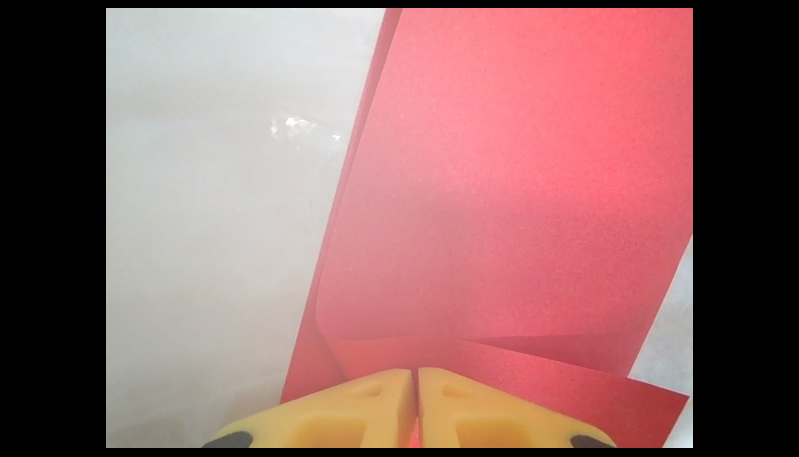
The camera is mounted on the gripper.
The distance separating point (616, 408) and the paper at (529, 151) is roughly 3.0 inches.
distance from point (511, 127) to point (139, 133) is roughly 2.5 inches
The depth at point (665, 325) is 5.1 inches.
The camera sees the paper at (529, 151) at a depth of 3.6 inches.
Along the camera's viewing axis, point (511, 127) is 3.5 inches out.
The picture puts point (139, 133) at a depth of 2.4 inches.
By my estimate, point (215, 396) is 3.0 inches from the camera.
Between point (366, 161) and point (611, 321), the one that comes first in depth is point (366, 161).
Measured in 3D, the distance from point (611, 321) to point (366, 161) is 3.3 inches.
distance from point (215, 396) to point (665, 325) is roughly 4.8 inches
